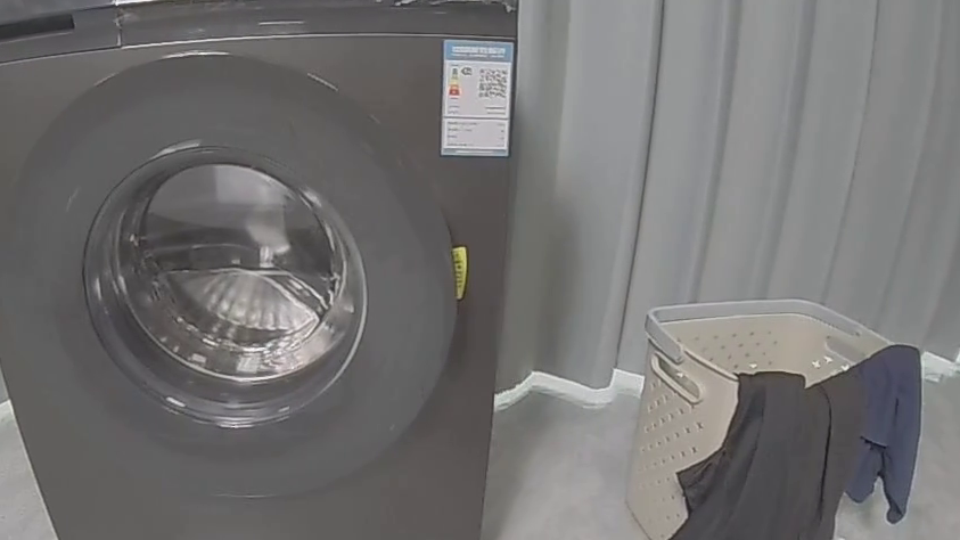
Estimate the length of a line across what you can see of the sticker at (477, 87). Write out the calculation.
Actual size: about 10.9 cm
Endpoints: (476, 155), (479, 40)
Size in the image = sqrt((479 - 476)^2 + (155 - 40)^2) = 115 px
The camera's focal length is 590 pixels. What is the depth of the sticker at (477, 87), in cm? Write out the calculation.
Distance = focal length * actual size / size in the image = 590 * 10.9 / 115 = 55.9 cm
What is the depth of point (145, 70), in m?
0.475
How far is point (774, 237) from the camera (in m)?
1.196
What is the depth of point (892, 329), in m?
1.356
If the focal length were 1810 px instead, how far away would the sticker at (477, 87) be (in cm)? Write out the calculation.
Distance = focal length * actual size / size in the image = 1810 * 10.9 / 115 = 171.6 cm
